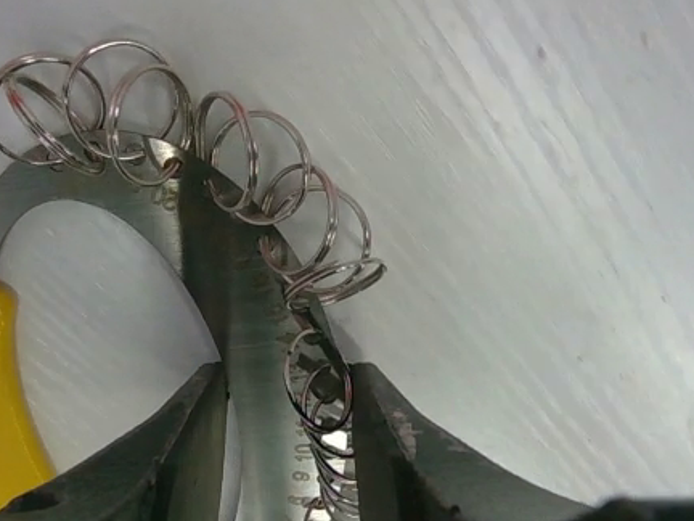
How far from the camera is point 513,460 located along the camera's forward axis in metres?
0.16

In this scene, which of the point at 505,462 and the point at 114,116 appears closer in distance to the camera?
the point at 114,116

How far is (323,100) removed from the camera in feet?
0.41

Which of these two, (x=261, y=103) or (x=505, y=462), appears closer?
(x=261, y=103)

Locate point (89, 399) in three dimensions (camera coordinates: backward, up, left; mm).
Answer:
(-144, -33, 61)

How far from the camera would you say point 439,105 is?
0.13 metres

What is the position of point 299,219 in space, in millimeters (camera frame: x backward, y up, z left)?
(-134, 9, 10)

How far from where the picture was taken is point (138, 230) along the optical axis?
5.14 inches

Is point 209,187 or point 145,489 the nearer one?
point 145,489

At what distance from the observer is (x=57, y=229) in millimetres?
129

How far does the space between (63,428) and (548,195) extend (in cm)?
12.5

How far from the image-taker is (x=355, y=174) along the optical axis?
0.13 metres

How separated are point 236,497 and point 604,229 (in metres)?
0.11

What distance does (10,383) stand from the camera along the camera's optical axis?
0.14 m

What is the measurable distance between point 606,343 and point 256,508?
96 millimetres

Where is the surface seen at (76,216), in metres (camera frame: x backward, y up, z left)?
(-0.128, 0.009, 0.057)

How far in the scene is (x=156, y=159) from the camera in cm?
12.4

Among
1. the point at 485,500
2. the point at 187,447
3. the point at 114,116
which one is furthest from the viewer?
the point at 114,116

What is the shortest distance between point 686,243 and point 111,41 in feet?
0.42

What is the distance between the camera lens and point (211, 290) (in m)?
0.14

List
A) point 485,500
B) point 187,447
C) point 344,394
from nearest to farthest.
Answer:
point 485,500 < point 187,447 < point 344,394

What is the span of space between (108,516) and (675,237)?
13.2 centimetres
